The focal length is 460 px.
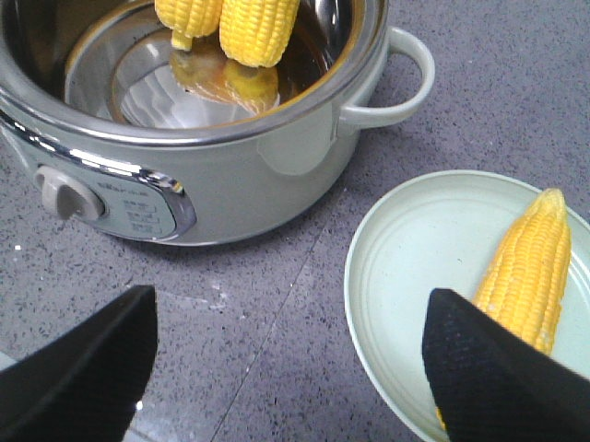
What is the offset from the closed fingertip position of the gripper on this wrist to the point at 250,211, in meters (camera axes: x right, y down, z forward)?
(-0.027, -0.027, 0.153)

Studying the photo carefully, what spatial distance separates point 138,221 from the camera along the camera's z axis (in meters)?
0.256

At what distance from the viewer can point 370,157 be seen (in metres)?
0.382

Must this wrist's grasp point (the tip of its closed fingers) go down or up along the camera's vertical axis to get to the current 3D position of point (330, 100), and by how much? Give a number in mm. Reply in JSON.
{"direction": "up", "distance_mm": 84}

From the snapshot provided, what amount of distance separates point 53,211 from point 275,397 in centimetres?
17.1

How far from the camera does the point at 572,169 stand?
0.394m

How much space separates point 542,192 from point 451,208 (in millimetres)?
65

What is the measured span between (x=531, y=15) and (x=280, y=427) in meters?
0.474

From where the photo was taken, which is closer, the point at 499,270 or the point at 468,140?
the point at 499,270

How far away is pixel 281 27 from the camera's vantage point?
30.6 centimetres

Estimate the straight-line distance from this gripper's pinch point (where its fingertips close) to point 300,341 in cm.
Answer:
19.6

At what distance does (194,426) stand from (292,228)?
14.7cm

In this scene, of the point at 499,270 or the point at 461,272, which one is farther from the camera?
the point at 461,272

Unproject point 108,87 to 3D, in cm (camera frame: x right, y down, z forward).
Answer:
(-13.7, -8.8, 33.6)

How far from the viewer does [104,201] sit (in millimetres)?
244

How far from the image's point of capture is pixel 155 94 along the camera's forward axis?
13.63 inches

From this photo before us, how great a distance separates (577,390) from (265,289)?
0.845 feet

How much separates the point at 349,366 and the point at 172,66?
25.7cm

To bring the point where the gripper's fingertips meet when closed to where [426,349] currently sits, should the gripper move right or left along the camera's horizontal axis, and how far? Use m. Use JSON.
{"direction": "right", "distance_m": 0.034}

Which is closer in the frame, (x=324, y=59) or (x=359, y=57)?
(x=359, y=57)

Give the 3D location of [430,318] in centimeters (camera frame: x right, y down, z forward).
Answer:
(3.4, 2.8, 11.6)

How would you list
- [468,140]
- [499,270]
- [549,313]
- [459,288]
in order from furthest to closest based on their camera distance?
[468,140], [459,288], [499,270], [549,313]

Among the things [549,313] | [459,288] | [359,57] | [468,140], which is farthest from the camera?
[468,140]

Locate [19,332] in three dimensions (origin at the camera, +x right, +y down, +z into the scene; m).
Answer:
(-0.178, 0.081, 0.297)

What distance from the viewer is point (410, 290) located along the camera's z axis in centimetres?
32.2

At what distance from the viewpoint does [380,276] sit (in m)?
0.323

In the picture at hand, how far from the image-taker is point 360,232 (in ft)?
1.039
